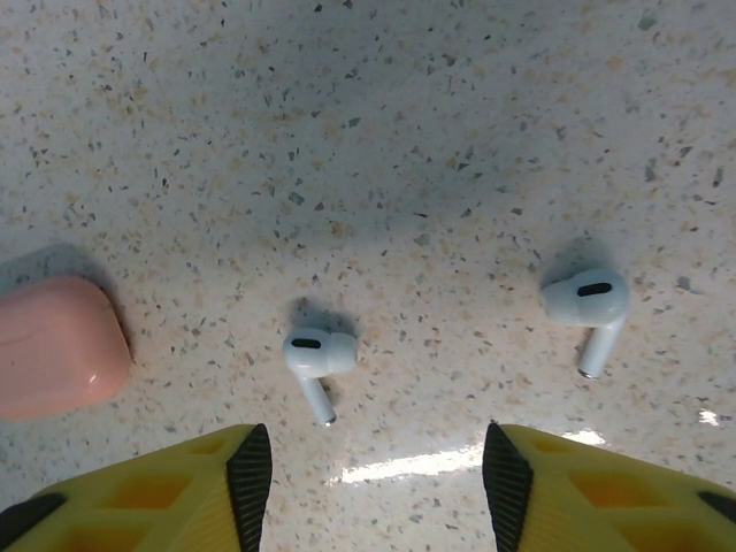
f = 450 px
How far and in which direction is the white earbud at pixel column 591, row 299 from the gripper's fingertips? Give it as x, y, z in cm using camera axes x right, y down, z forward.
Answer:
(5.5, -3.0, 2.0)
